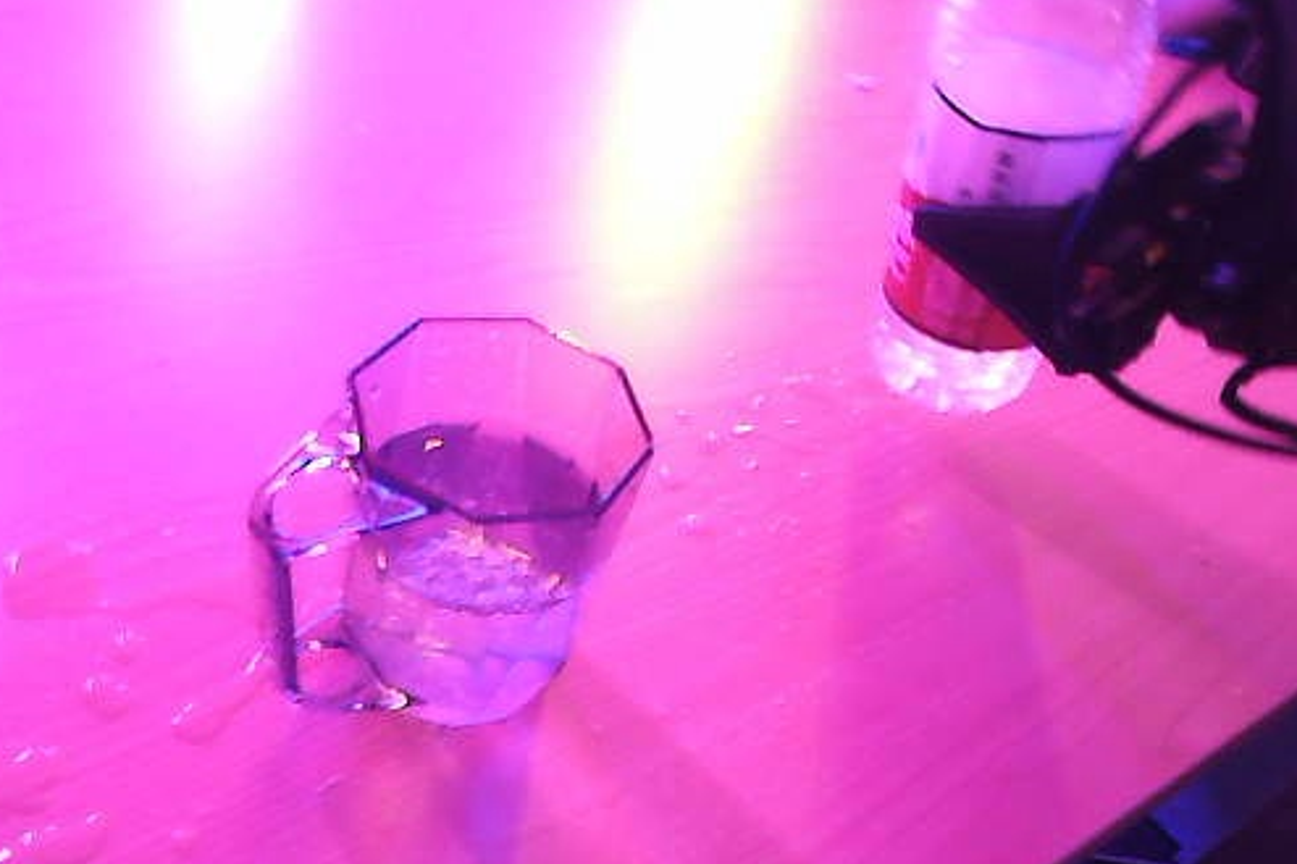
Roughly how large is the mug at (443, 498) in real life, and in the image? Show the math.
True size ≈ 12.5 cm
Endpoints: (355, 708), (520, 319)
Size in pixels = sqrt((520 - 355)^2 + (708 - 319)^2) = 423 px
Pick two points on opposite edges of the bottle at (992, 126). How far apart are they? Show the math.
True size ≈ 6.5 cm
Endpoints: (921, 111), (1114, 152)
Size in pixels = sqrt((1114 - 921)^2 + (152 - 111)^2) = 197 px
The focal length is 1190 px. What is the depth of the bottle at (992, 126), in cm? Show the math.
Depth = focal length * true size / size in pixels = 1190 * 6.5 / 197 = 39.3 cm
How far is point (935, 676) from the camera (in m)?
0.416
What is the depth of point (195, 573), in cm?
38.2
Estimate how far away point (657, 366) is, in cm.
50.9
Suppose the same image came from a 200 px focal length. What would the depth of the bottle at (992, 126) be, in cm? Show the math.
Depth = focal length * true size / size in pixels = 200 * 6.5 / 197 = 6.6 cm
